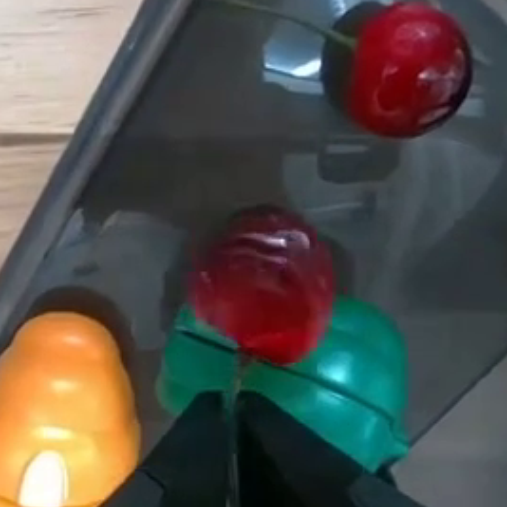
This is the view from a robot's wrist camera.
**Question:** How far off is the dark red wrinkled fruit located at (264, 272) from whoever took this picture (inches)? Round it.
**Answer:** 4in

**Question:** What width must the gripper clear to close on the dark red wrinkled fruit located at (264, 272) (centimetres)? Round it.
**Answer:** 3cm

